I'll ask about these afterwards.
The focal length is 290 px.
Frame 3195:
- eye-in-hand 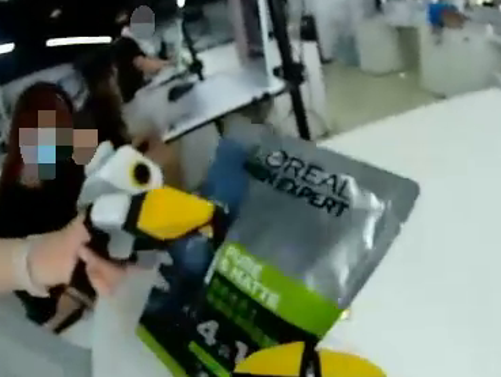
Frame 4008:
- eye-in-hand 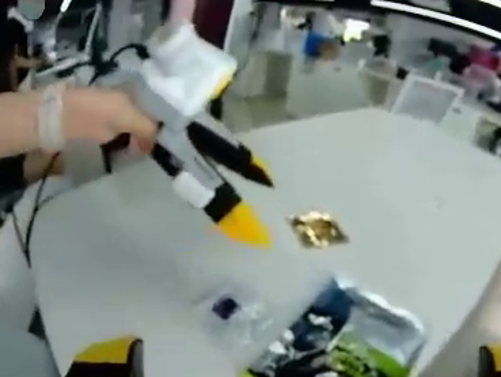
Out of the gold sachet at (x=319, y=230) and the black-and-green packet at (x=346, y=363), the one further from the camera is the gold sachet.
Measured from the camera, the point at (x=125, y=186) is forty-four centimetres away.
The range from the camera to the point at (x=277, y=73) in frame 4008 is three hundred forty-three centimetres.
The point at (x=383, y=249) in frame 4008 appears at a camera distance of thirty-three centimetres.
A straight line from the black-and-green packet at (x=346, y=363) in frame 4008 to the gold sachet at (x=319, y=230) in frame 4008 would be nineteen centimetres long.
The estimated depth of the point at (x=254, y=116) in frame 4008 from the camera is three hundred eleven centimetres.
